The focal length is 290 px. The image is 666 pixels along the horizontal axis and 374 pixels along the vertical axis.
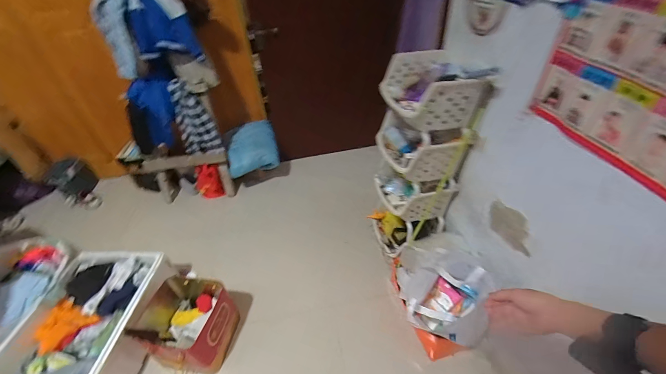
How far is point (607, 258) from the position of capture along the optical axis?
2.155ft

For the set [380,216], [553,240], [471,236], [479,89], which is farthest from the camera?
[380,216]

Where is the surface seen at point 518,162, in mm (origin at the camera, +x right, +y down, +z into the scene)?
(543, -71, 865)

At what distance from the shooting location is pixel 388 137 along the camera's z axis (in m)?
1.233

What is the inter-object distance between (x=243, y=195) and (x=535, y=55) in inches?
69.69

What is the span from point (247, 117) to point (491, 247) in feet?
5.830

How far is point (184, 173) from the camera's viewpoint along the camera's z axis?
1.907 metres

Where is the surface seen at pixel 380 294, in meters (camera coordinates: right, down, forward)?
(0.224, 0.507, 1.390)

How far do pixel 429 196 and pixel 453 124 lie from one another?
12.53 inches

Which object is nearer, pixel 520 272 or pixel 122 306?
pixel 520 272

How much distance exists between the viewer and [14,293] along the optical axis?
48.42 inches

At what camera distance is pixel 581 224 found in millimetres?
699

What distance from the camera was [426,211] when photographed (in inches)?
49.99

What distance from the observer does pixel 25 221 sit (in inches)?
73.40

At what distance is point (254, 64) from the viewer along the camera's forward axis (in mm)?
1915

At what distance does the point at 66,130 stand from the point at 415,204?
2369 mm

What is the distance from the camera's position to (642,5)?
58.5 cm

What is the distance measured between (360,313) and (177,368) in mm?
780

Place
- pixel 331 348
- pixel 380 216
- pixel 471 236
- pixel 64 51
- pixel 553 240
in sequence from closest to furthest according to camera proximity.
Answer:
pixel 553 240 < pixel 471 236 < pixel 331 348 < pixel 380 216 < pixel 64 51

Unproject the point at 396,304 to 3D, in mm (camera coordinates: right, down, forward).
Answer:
(287, 538, 1342)

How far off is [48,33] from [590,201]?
2.656 m

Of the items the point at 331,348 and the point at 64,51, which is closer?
the point at 331,348

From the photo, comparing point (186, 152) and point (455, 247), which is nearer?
point (455, 247)
